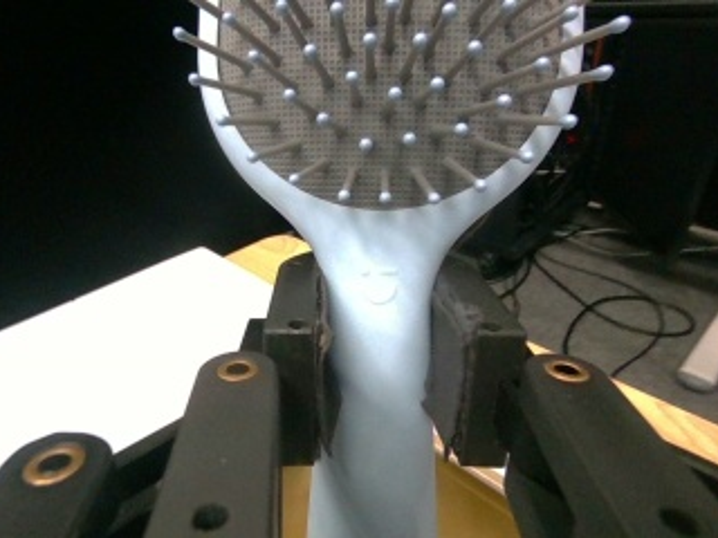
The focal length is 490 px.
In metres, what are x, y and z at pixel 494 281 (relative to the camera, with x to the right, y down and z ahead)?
(0.440, 0.040, 1.633)

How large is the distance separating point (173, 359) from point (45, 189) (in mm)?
343

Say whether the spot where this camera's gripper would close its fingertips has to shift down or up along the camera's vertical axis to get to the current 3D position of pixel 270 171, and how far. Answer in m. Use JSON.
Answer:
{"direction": "up", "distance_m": 0.023}

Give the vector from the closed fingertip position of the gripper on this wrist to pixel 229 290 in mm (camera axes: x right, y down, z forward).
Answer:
(-108, 11, 287)

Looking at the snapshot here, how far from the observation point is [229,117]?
78 millimetres

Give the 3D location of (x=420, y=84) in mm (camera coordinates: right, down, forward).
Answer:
(10, -29, 78)

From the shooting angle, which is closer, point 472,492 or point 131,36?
point 472,492

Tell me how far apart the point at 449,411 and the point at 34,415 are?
29.7 cm

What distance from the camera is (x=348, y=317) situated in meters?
0.089

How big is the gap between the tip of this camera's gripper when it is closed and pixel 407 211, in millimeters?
33

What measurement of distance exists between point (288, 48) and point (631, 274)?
1790mm

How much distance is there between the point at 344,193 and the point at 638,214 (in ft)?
5.849

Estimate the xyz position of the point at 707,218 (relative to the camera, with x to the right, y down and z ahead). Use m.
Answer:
(1.163, -0.169, 1.708)

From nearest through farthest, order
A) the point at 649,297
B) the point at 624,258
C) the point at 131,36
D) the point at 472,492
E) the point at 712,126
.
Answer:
1. the point at 472,492
2. the point at 131,36
3. the point at 712,126
4. the point at 649,297
5. the point at 624,258

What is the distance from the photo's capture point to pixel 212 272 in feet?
1.389

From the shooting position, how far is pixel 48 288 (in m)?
0.552

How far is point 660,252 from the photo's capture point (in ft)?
4.988

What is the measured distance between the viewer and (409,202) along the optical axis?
84mm

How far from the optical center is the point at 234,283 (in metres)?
0.409

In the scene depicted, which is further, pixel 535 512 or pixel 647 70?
pixel 647 70

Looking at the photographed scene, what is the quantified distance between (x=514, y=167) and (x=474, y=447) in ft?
0.153

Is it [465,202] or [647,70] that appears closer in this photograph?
[465,202]

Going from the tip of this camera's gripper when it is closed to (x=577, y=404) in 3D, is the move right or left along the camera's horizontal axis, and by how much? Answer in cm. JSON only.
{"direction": "right", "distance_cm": 2.6}

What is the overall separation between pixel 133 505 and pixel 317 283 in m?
0.045

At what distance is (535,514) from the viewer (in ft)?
0.214

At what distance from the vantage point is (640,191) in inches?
62.91

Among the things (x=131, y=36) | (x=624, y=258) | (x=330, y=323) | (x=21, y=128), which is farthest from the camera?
(x=624, y=258)
